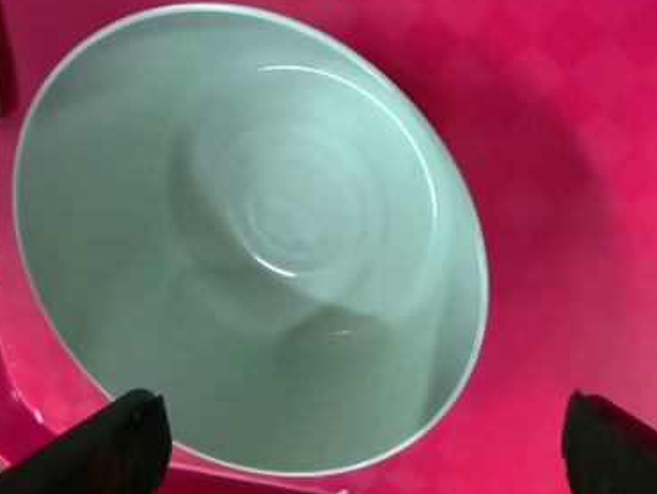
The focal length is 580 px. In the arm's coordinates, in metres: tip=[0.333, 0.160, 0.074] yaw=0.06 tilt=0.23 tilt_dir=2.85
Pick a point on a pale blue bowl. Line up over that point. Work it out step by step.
Pale blue bowl: at (247, 237)
Where the gripper would land: (426, 238)
Offset right in the picture: about -0.058 m
Offset up in the picture: about -0.008 m
Picture right, in the arm's axes = (cos(yaw), sin(yaw)) = (cos(0.06), sin(0.06)) = (0.998, 0.060)
Picture up, in the arm's axes = (-sin(yaw), cos(yaw)) = (-0.060, 0.998)
Move = offset right * picture right + offset up * picture up = -0.058 * (0.998, 0.060) + (-0.008) * (-0.060, 0.998) = (-0.057, -0.011) m
Target = tip + move = (0.333, 0.160) + (-0.057, -0.011) = (0.276, 0.149) m
Length of the move = sqrt((-0.057)^2 + (-0.011)^2) = 0.058 m
Lined up before the move (within 0.02 m)? 0.058 >= 0.02, so no
